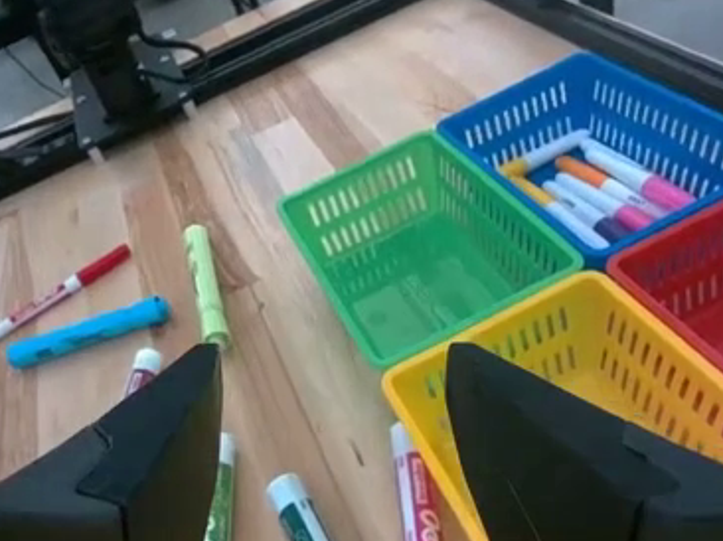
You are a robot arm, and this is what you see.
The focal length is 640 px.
1. Quick one: is the yellow-green marker at (206, 307) leftward of the tool tip?
Yes
2. Sideways, where's the green basket at (425, 249) compared to the fingertips, in metres? Round it.
right by 0.09
3. Are my fingertips within 0.1 metres of the blue basket at (686, 141)?
No
4. Quick sanity check: is the pink-capped marker at (421, 524) closer than 0.089 metres to the end effector tips?
No
